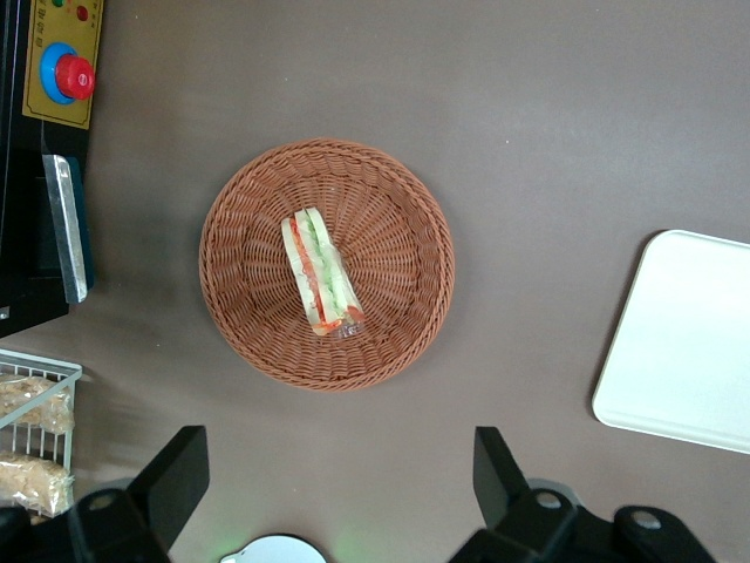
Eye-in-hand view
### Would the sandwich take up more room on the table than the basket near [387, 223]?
no

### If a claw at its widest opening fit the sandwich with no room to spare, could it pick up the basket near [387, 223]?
no

